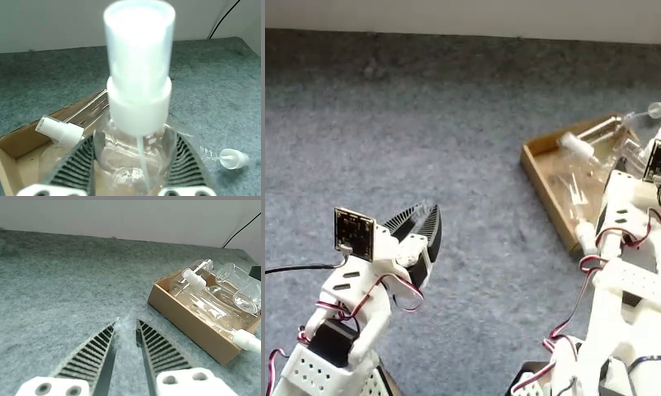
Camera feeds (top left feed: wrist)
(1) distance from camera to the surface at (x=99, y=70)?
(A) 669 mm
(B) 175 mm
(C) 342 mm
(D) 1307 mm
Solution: (C) 342 mm
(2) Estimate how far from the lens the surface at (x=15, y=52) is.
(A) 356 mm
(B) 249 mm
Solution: (A) 356 mm
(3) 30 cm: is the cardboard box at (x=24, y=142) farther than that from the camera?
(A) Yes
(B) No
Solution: (B) No
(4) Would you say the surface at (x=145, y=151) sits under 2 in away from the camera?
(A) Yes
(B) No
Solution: (B) No
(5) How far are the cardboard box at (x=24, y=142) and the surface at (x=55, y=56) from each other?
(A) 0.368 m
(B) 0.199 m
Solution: (B) 0.199 m
